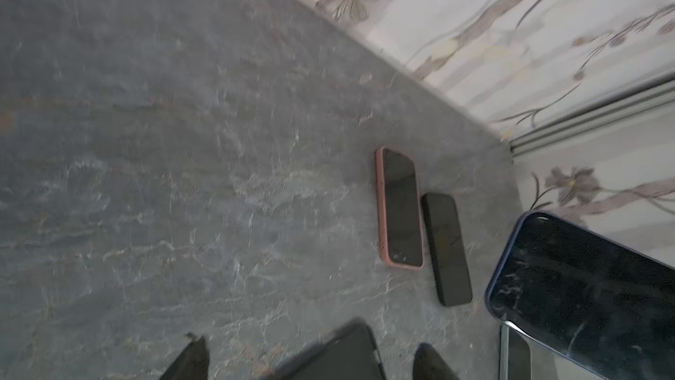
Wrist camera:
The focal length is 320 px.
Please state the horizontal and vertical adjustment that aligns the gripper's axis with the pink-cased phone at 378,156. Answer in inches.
Shift 3.8 in to the right and 3.5 in down.
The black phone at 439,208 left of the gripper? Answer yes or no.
No
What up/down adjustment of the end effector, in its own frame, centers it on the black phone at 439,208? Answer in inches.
The up/down move of the end effector in its own frame that lines it up with the black phone at 439,208 is 6.7 in down.
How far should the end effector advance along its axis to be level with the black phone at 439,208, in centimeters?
34.5 cm more.
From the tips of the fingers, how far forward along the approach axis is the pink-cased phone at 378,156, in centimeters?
33.7 cm more.
